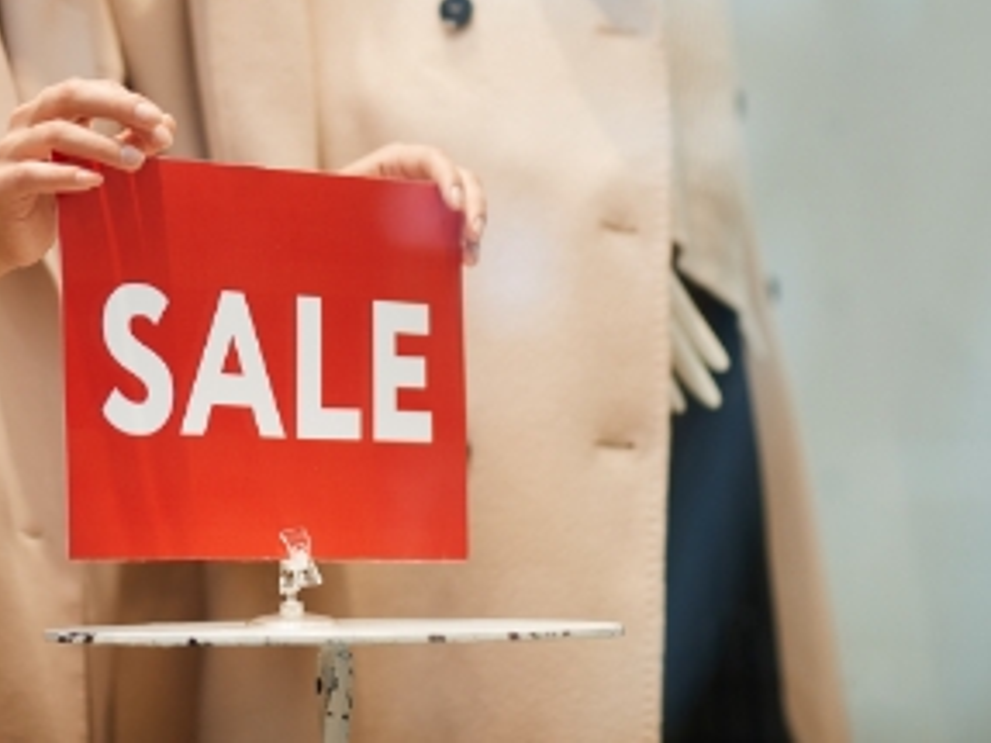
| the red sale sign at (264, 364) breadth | 22 centimetres |
